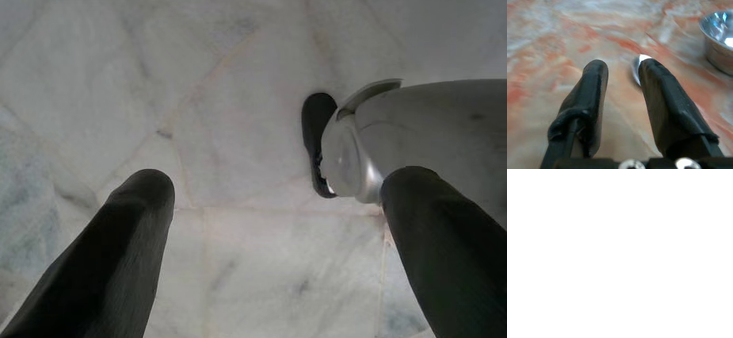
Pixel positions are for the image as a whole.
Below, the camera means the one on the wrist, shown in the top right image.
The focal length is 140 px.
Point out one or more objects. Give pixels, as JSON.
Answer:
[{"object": "spoon", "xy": [637, 66]}]

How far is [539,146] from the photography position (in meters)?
0.12

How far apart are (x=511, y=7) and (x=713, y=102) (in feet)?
1.69

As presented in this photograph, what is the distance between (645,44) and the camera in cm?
23.7

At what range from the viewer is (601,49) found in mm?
228

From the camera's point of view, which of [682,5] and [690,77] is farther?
[682,5]

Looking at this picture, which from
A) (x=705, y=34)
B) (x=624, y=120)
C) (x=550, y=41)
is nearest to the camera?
(x=624, y=120)

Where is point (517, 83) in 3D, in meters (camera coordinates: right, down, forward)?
(-0.127, 0.001, 0.175)

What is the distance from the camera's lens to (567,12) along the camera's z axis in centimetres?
35.6

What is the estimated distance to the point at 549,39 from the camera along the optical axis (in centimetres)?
25.3

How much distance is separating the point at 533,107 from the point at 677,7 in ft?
1.34

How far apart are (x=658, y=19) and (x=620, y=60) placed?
0.581 feet

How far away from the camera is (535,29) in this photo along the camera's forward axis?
28.6 cm

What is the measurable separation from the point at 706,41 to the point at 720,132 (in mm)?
117

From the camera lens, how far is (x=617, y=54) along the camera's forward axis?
0.708ft

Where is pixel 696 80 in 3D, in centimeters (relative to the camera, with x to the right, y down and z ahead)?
(9.8, -0.2, 17.8)

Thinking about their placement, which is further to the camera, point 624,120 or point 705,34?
point 705,34

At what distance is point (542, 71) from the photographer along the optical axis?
0.626 ft
